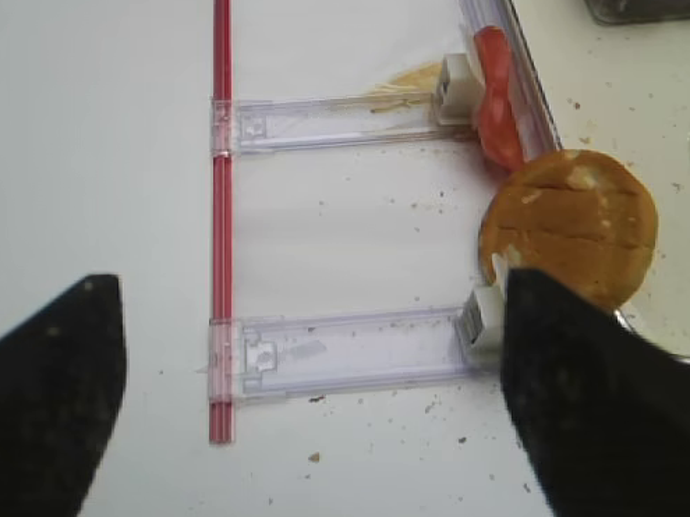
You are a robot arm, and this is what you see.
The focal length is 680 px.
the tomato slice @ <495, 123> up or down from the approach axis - down
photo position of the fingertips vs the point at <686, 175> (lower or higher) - lower
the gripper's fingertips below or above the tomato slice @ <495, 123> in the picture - below
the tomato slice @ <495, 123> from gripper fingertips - 26 cm
